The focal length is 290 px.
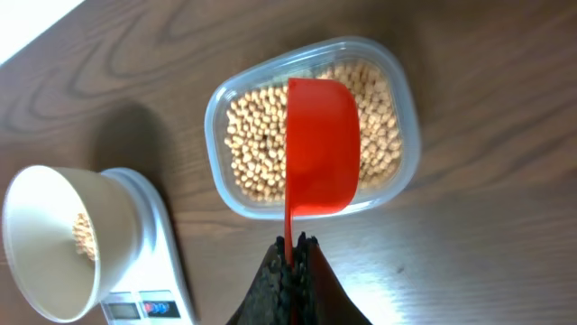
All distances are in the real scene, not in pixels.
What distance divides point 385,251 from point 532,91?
17.0cm

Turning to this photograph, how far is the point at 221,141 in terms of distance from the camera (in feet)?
0.820

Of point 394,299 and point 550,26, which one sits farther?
point 394,299

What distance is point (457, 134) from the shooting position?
236mm

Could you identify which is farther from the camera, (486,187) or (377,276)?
(377,276)

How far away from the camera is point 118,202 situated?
31.4 cm

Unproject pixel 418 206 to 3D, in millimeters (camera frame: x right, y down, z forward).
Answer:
(115, 39, 251)

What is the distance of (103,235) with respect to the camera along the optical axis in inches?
11.01

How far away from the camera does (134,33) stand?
366 mm

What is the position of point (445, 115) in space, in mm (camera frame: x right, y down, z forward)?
(131, -38, 239)

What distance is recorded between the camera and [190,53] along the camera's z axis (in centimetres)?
33.5

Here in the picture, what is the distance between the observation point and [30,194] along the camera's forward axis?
0.339 meters

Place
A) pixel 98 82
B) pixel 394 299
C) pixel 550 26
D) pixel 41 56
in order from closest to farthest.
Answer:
1. pixel 550 26
2. pixel 394 299
3. pixel 98 82
4. pixel 41 56

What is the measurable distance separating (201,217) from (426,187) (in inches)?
9.68

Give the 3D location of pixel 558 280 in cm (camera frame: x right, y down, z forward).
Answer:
(20.3, 8.9, 21.6)

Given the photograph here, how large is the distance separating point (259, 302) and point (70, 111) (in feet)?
1.634

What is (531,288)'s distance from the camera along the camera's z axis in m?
0.223

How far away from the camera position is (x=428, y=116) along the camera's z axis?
244mm

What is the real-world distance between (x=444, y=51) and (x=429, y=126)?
61mm

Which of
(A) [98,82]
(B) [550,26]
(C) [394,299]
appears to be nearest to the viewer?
(B) [550,26]

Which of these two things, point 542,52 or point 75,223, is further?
point 75,223

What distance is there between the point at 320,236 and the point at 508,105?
0.632 ft

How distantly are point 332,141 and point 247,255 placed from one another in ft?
0.861
